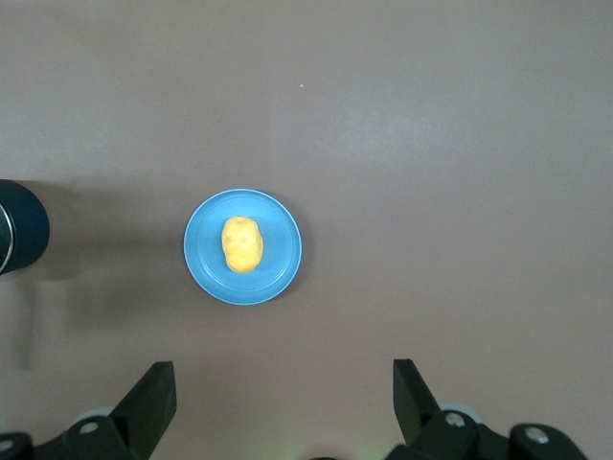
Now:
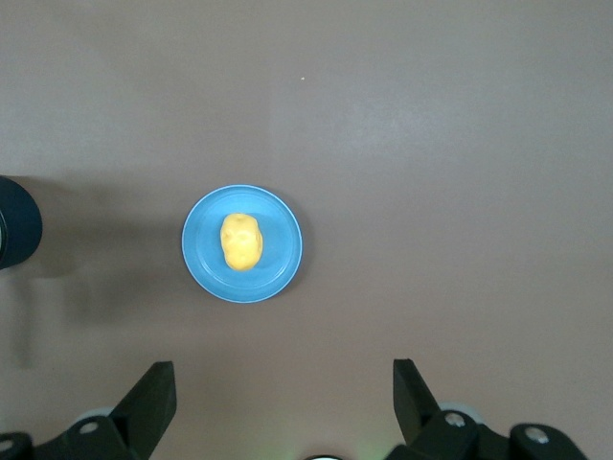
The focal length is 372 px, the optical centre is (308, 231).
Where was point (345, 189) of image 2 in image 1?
[343, 192]
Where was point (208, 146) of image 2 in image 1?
[209, 151]
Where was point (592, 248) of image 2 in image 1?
[586, 250]
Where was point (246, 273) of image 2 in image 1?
[247, 275]
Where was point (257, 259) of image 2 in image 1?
[257, 261]
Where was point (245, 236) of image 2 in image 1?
[246, 239]
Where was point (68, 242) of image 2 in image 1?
[72, 246]
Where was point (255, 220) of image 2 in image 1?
[255, 223]
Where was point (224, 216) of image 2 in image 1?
[225, 219]
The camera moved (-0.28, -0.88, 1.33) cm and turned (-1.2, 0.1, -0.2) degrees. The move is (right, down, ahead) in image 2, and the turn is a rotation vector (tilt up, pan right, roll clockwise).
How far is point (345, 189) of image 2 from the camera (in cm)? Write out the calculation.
Match in image 1: (343, 192)
Lens distortion: small
Corrected for the turn = (343, 192) rotated by (1.2, -0.1, 0.2) degrees = (343, 184)
Parallax in y = 184 - 189 = -5 px, too small to triangulate
Depth by eye ≈ 60.7 cm
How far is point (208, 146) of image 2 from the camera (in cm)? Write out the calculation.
Match in image 1: (209, 151)
Lens distortion: small
Corrected for the turn = (209, 151) rotated by (1.2, -0.1, 0.2) degrees = (208, 142)
Parallax in y = 142 - 146 = -4 px, too small to triangulate
Depth by eye ≈ 59.9 cm
